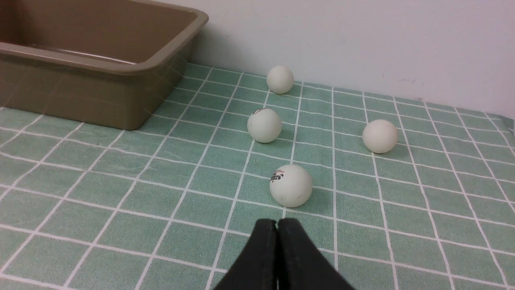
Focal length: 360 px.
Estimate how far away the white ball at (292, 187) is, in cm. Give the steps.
Actual span ≈ 4.0 cm
Opposite edges: (275, 170), (306, 201)
Span in pixels = √((306 − 275)² + (201 − 170)²) = 44 px
Distance from the camera = focal length × actual span / span in pixels = 360 × 4.0 / 44 = 32.7 cm
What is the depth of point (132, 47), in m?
0.541
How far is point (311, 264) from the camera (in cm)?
8.6
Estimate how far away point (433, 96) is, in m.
0.578
